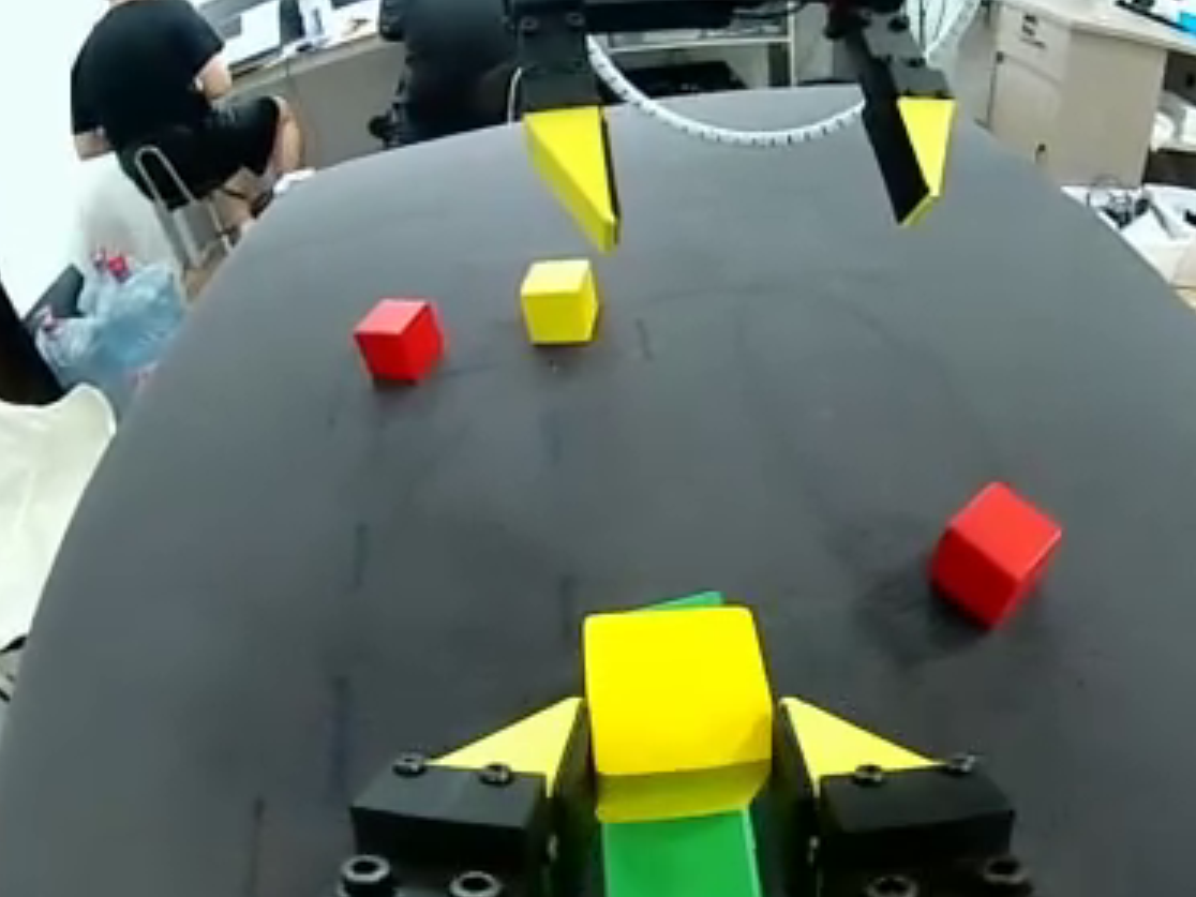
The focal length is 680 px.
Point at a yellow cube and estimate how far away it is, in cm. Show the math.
Position in the image: (561, 294)
Edge pixels: (559, 262), (559, 342)
Size in pixels = 342 - 262 = 80 px
Physical size ~ 4.0 cm
Depth = focal length * physical size / size in pixels = 680 * 4.0 / 80 = 34.0 cm
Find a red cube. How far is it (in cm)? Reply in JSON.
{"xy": [995, 548], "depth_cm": 19.4}
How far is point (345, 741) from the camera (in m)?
0.193
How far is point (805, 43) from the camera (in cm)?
236.2
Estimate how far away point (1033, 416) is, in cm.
27.5
